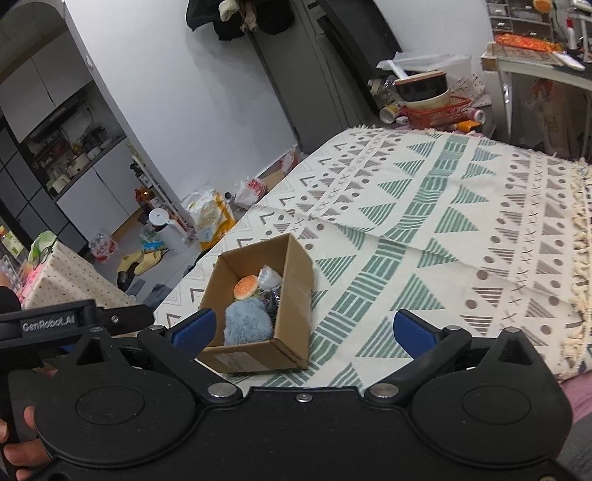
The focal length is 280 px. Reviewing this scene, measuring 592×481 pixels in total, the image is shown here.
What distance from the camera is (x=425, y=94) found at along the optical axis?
0.615 meters

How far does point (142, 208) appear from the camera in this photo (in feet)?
7.411

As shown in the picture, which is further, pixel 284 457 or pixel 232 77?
pixel 232 77

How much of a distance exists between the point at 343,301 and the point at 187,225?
1.429 m

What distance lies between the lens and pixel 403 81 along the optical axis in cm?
61.1

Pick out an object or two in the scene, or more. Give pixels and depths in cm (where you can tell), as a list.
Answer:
- open cardboard box (292,293): 37.4 cm
- bowl (429,100): 61.2 cm
- fluffy blue plush (245,322): 35.5 cm
- clear crinkled packet (269,276)
- burger toy (245,287): 48.6 cm
- cloth (443,207): 45.8 cm

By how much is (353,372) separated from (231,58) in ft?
5.571

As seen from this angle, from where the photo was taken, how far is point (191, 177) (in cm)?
143.2

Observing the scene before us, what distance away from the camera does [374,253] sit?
0.462 metres

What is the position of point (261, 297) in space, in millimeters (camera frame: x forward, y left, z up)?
(445, 70, -88)

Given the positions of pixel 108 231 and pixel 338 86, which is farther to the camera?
pixel 108 231

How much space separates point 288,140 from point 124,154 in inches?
60.47

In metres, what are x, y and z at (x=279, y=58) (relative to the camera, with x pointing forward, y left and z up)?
(1.384, 0.143, 1.110)

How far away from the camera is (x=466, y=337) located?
7.8 centimetres

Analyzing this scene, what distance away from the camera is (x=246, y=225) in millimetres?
685

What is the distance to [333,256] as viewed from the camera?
1.651ft

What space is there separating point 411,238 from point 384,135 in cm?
41.3

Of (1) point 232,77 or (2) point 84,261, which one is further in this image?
(1) point 232,77
